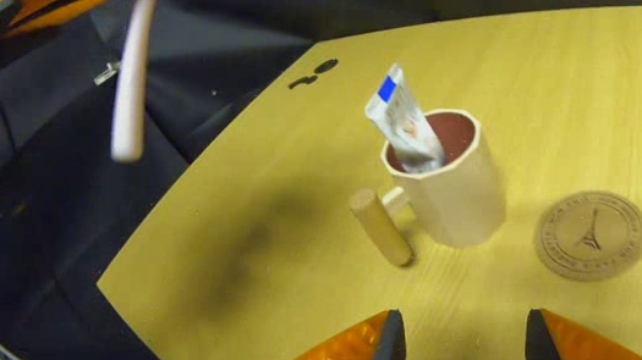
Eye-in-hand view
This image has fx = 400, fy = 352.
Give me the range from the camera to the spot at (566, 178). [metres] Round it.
0.29 m
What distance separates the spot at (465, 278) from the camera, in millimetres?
283 mm
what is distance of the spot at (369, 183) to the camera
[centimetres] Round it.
43 cm
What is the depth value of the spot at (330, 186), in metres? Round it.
0.47 m
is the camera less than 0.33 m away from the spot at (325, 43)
no
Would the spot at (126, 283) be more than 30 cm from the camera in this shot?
yes
